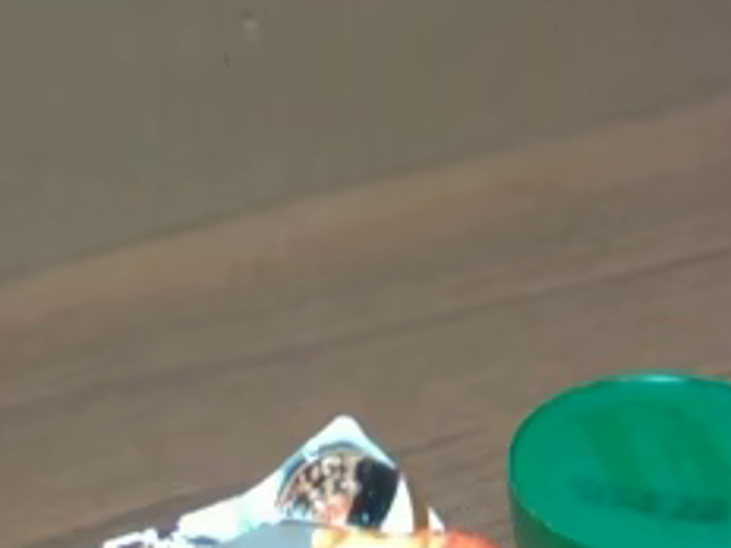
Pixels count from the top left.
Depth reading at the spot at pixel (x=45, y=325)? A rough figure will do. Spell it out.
Twenty-two inches

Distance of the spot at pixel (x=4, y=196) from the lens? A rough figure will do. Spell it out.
Twenty-four inches

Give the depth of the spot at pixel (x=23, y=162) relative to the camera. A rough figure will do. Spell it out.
Twenty-four inches

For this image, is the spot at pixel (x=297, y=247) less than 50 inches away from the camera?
Yes

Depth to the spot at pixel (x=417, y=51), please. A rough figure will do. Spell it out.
Twenty-four inches

